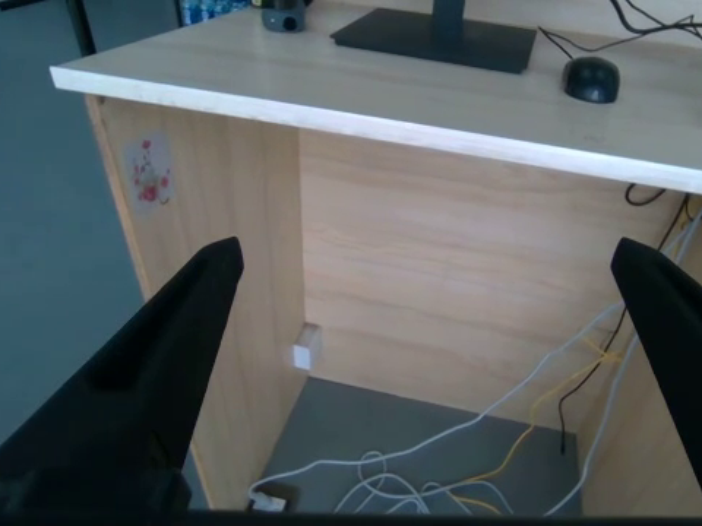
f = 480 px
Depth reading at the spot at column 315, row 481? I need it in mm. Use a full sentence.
From where the picture was taken, the spot at column 315, row 481 is about 1077 millimetres away.
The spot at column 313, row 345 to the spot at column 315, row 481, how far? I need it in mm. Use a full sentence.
The direct distance between the spot at column 313, row 345 and the spot at column 315, row 481 works out to 308 millimetres.
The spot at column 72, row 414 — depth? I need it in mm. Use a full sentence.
In this image, the depth of the spot at column 72, row 414 is roughly 74 millimetres.
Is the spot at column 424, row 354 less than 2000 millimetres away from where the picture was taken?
yep
